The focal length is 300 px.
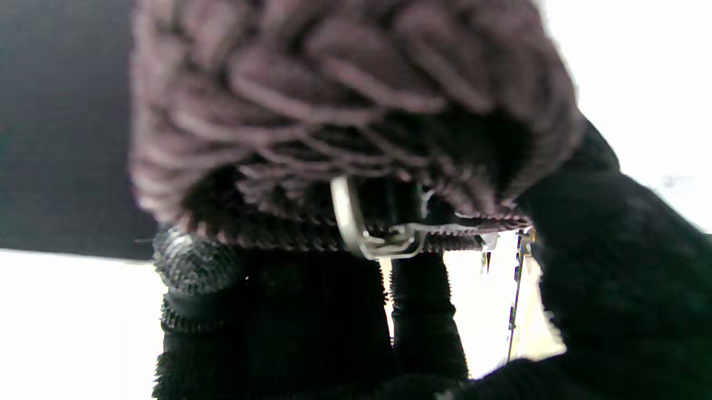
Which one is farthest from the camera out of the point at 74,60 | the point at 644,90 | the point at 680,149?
the point at 680,149

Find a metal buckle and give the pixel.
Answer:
(364,235)

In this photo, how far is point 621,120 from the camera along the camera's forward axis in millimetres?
233

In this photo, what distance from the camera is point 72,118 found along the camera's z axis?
0.12 m

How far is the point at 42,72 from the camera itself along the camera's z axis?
0.372 feet

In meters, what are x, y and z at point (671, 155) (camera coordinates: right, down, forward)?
(0.302, -0.045, 0.279)

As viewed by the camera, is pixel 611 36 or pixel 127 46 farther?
pixel 611 36

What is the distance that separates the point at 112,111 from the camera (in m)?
0.12

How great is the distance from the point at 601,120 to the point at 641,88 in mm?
53

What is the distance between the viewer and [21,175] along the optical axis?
0.363 feet

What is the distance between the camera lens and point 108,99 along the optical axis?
0.12 m

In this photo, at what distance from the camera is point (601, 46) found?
15.9 centimetres

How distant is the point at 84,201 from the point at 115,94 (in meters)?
0.04

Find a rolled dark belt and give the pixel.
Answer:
[356, 111]

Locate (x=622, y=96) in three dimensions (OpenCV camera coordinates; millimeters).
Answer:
(183, -72, 200)

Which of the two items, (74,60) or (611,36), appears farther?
(611,36)

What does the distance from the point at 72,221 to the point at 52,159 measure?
25 mm

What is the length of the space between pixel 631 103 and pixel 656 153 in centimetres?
12.3

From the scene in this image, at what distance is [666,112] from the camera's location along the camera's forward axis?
21.0cm
